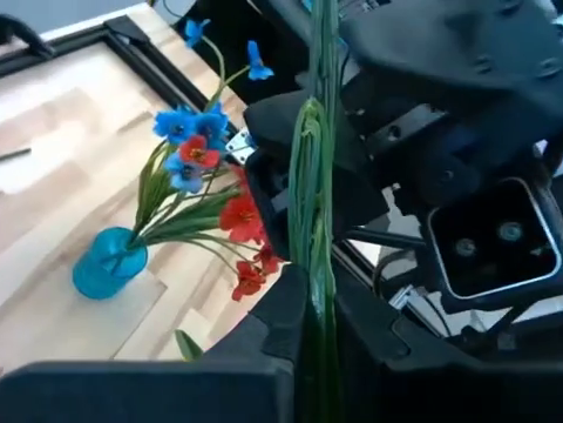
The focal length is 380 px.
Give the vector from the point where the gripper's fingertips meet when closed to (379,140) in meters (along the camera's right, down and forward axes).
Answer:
(0.033, -0.050, 0.054)

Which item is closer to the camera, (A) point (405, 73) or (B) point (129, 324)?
(A) point (405, 73)

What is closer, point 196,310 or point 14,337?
point 14,337

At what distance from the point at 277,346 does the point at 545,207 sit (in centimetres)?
13.6

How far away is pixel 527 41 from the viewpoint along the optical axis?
0.386 ft

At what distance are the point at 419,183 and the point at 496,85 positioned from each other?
5.2 centimetres

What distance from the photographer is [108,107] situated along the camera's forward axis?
0.602m

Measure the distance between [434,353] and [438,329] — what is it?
36.51 inches

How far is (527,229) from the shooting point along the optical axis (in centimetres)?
15.0

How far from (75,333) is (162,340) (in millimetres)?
105

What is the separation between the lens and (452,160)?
0.506ft

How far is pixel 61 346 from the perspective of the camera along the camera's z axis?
416mm

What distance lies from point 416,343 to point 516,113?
0.334 ft

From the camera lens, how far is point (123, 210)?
0.538m

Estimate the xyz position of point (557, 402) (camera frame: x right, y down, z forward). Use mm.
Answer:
(26, 18, 36)

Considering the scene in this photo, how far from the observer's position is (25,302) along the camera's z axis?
0.412m

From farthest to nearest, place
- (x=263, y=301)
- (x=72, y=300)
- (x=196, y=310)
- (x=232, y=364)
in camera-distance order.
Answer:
(x=196, y=310) > (x=72, y=300) > (x=263, y=301) > (x=232, y=364)

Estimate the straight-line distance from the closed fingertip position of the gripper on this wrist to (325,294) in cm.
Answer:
1.8

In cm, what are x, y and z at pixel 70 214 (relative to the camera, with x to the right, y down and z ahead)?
(-27.3, 0.4, 48.8)

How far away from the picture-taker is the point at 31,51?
0.544 m

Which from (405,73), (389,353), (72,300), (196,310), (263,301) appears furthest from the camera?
(196,310)

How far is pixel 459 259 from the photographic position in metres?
0.165

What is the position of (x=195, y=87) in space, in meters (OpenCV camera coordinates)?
(-0.166, -0.238, 0.731)

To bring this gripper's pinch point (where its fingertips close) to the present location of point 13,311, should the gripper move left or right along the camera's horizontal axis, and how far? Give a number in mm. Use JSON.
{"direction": "left", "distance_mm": 298}

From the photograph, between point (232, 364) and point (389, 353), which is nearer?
point (232, 364)

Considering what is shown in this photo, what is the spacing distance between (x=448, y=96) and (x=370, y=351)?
103 millimetres

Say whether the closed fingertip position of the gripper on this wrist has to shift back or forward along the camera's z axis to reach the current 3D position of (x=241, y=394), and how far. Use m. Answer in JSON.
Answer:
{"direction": "back", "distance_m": 0.074}
